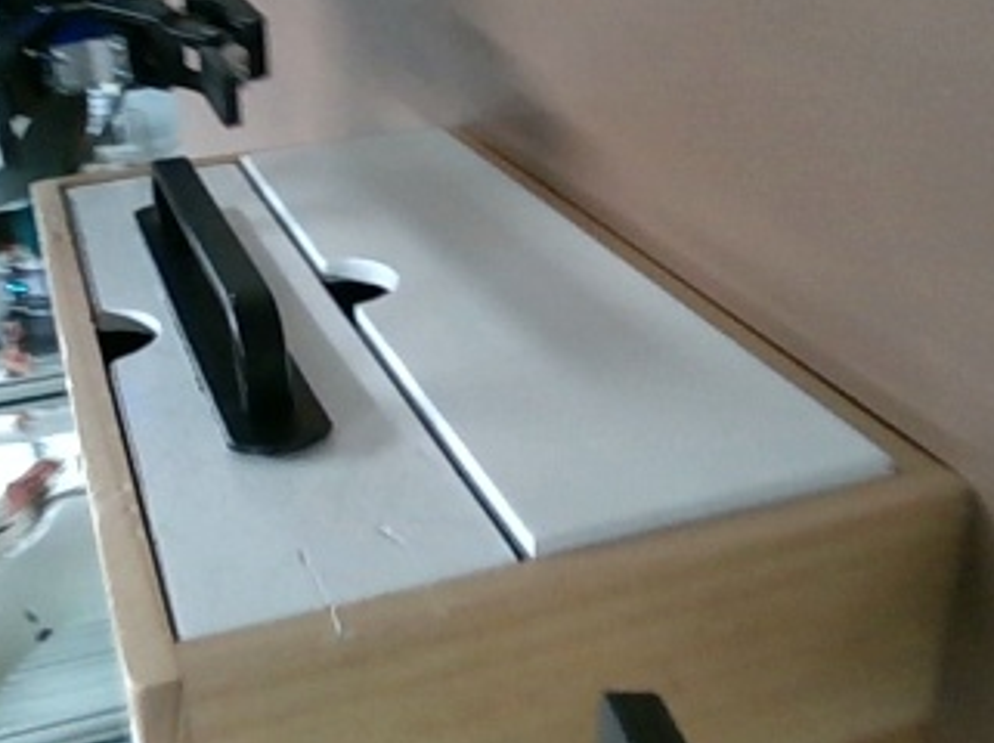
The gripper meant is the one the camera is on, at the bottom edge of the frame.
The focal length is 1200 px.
Q1. How much reach is still needed along the approach axis to get level with the top drawer near (373, 413) in m? Roughly is fine. Answer in a sentence.
A1. The top drawer near (373, 413) is 0.17 metres ahead.

Q2. The top drawer near (373, 413) — left of the gripper or not? Answer yes or no.
A2. No.

